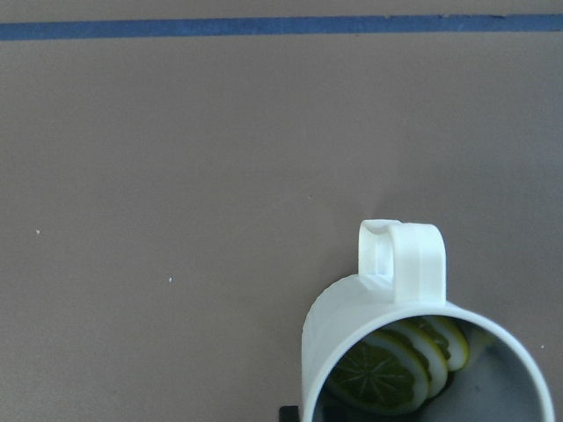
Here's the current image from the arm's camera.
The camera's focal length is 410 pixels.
Input: Quick one: depth of the spot at pixel 152,24 (centimeters)?
Output: 22.9 cm
Input: Let me know the depth of the spot at pixel 337,44. In centimeters, please.
Output: 23.0 cm
Input: Would you say the spot at pixel 118,187 lies more than 49 cm from where the camera is? Return a boolean.
Output: False
Input: Give me the depth of the spot at pixel 281,380. In centimeters, please.
Output: 23.0 cm
Input: For this image, determine the depth of the spot at pixel 193,172. In centimeters, please.
Output: 23.0 cm
Input: What's the camera's distance to the spot at pixel 242,332 (centimeters)?
Output: 23.0 cm
